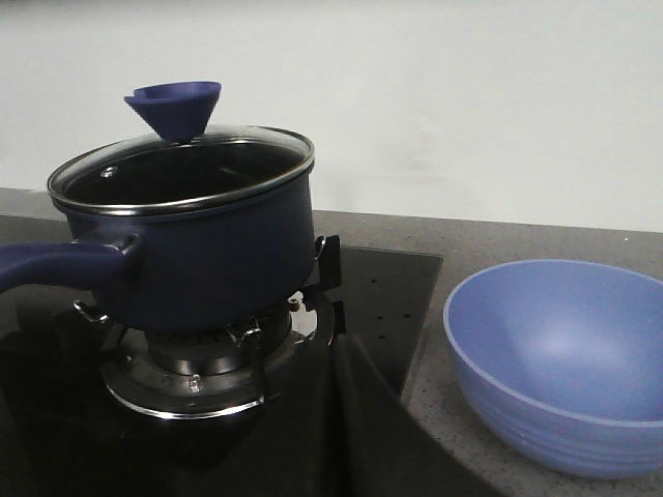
- how much deeper in the frame is the surface at (640,157) than the surface at (461,332)
- 0.208 m
- Along the viewing direction, how far away is the surface at (250,339)?
- 0.319 m
- depth check: the surface at (445,224) vs the surface at (189,428), which is farther
- the surface at (445,224)
- Camera distance of the surface at (313,81)?
- 0.579 m
- What depth would a depth sensor at the camera report for the surface at (13,426)?
- 0.338 m
